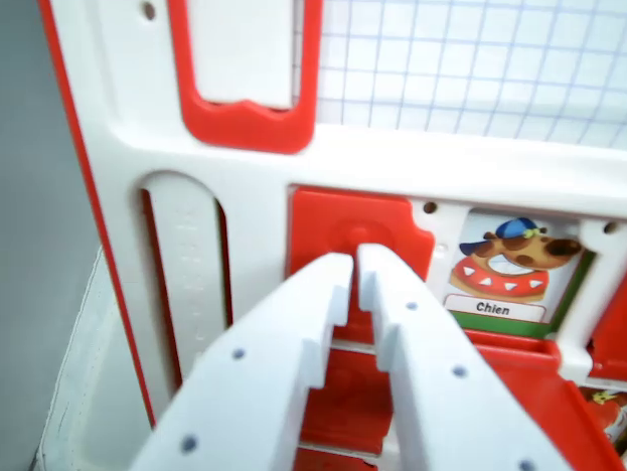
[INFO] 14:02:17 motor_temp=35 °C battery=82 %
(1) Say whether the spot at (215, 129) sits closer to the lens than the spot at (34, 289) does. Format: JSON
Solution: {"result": true}
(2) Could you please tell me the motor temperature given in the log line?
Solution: 35 °C
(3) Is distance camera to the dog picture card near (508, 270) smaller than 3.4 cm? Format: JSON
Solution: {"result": false}
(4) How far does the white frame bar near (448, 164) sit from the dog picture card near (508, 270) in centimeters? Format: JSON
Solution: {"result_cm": 3.0}
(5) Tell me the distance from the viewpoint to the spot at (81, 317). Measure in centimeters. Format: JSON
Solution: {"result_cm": 16.5}
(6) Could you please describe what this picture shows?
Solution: A white gripper reaches over a red and white plastic game board with a cartoon dog card labelled "Chien" and some grid-lined paper behind the frame.
